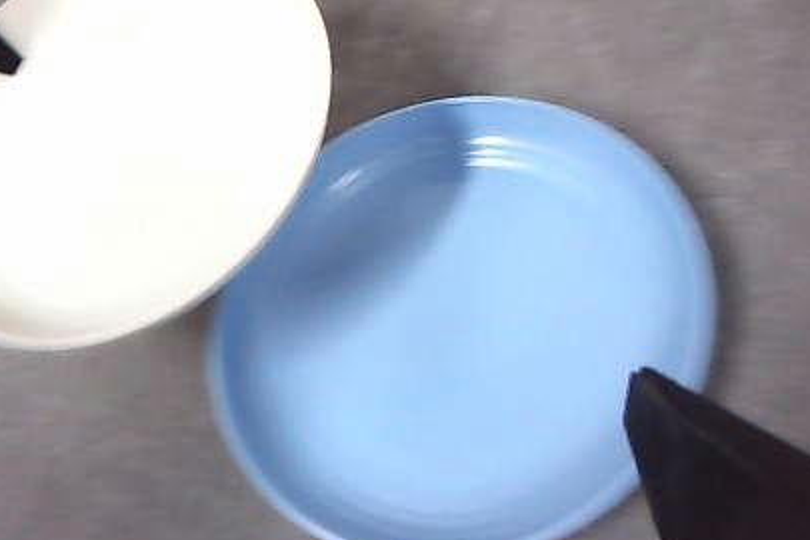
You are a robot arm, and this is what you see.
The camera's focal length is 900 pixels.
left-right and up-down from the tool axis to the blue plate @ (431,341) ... right by 56 millimeters and down by 125 millimeters
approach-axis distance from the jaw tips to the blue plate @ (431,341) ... 221 millimeters
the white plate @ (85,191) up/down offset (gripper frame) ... down by 72 millimeters
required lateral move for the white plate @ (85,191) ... left
